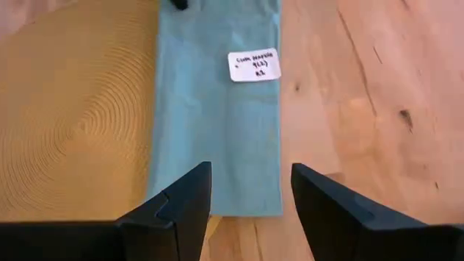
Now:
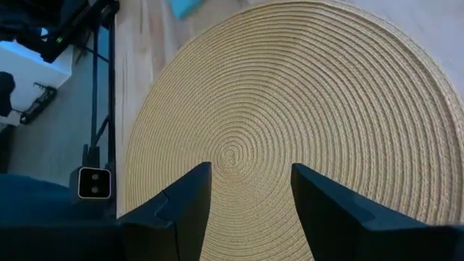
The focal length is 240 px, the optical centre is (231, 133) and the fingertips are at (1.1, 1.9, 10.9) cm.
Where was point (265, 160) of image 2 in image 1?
[112, 129]
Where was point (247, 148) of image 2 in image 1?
[97, 119]
